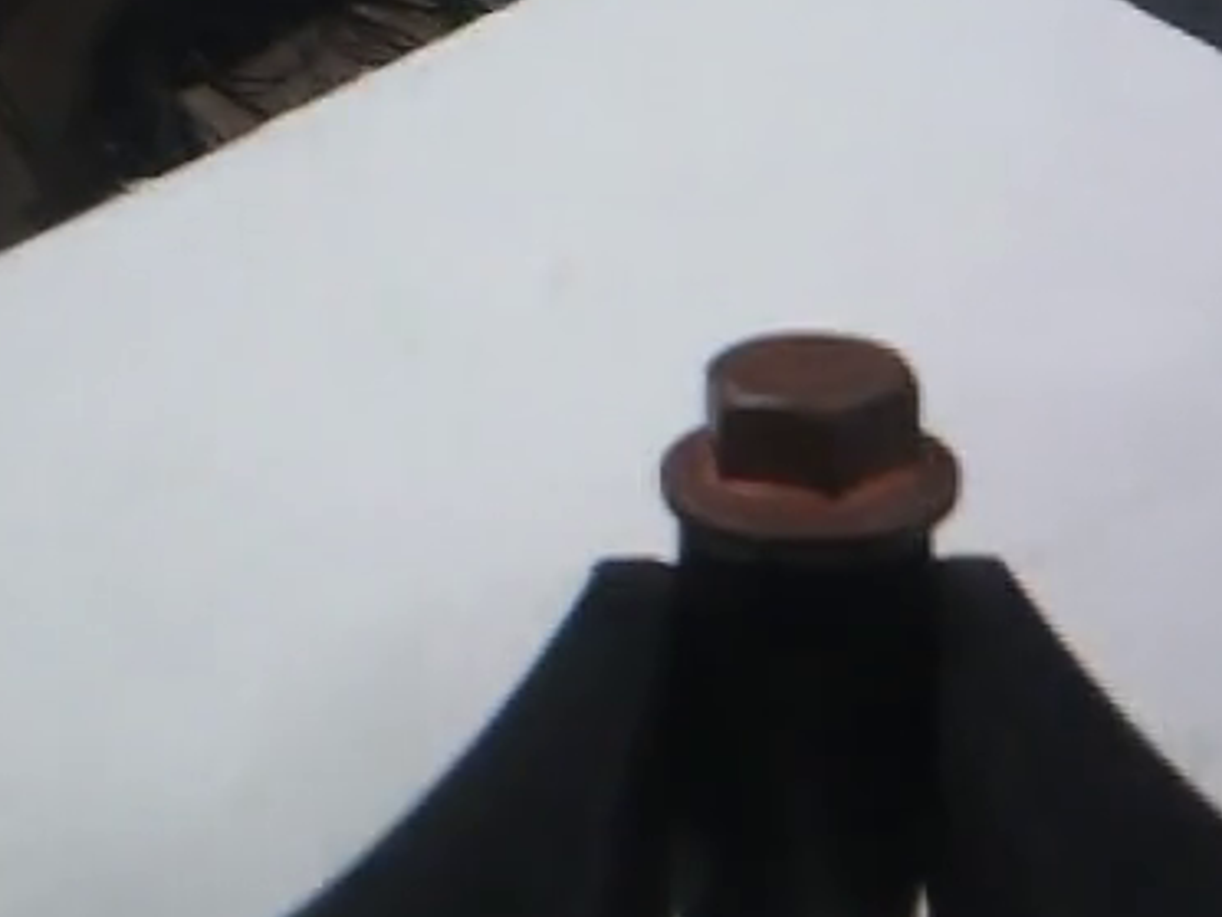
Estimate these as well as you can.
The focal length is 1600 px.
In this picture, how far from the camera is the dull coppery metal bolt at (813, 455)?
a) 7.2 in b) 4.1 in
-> b
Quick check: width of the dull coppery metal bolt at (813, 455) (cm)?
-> 1.8 cm
